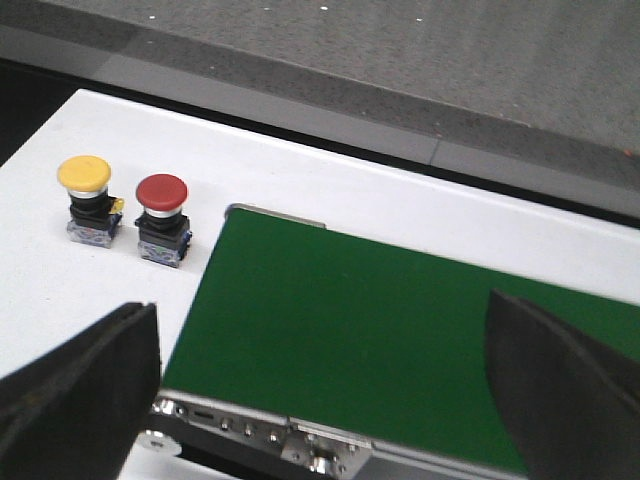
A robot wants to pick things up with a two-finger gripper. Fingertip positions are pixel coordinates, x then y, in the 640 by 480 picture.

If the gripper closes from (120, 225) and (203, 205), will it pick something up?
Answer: Yes

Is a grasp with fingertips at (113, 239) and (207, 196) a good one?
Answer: Yes

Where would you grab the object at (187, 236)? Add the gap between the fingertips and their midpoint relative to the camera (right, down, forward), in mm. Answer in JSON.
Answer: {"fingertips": [[123, 219], [202, 213]], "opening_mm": 60, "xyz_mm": [-128, -1, 400]}

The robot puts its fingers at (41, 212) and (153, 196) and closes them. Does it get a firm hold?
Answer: No

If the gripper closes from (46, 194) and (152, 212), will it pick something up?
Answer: No

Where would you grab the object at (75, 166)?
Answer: [[49, 206], [129, 192]]

